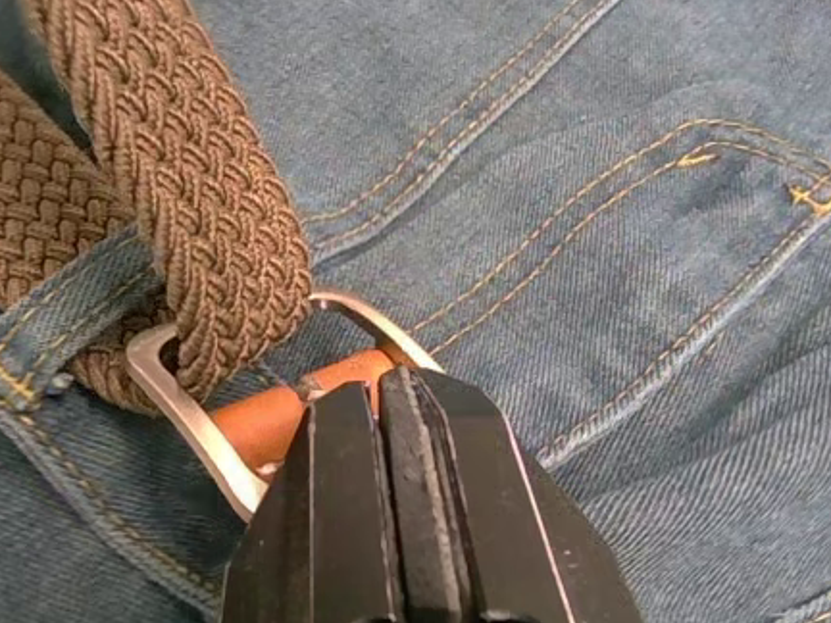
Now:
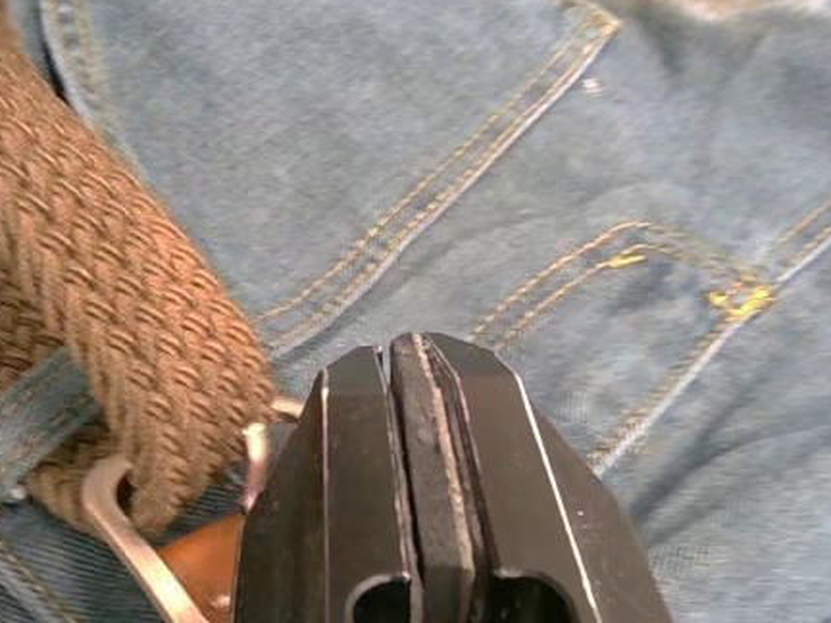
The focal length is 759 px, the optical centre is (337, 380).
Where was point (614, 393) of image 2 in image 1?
[685, 290]
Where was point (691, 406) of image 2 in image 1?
[771, 307]
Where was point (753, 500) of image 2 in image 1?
out of view
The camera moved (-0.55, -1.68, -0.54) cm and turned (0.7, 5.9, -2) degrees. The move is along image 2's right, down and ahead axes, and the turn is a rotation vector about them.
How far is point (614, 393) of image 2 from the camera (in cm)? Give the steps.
Match in image 1: (685, 290)
Lens distortion: small
With the camera's turn undone = (685, 290) rotated by (-0.7, -5.9, 2) degrees = (597, 313)
Disparity in y = 313 - 393 = -80 px
Pixels from centre = 313 - 380 = -67 px
Depth = (focal length * move down - pixels from centre * move ahead) / disparity = (759 * (-1.68) - (-67) * (-0.54)) / (-80) = (-1275.12 - 36.18) / (-80) = -1311.3 / (-80) = 16.4 cm
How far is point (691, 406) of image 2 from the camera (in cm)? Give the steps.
Match in image 1: (771, 307)
Lens distortion: small
With the camera's turn undone = (771, 307) rotated by (-0.7, -5.9, 2) degrees = (674, 333)
Disparity in y = 333 - 406 = -73 px
Pixels from centre = 333 - 380 = -47 px
Depth = (focal length * move down - pixels from centre * move ahead) / disparity = (759 * (-1.68) - (-47) * (-0.54)) / (-73) = (-1275.12 - 25.38) / (-73) = -1300.5 / (-73) = 17.8 cm
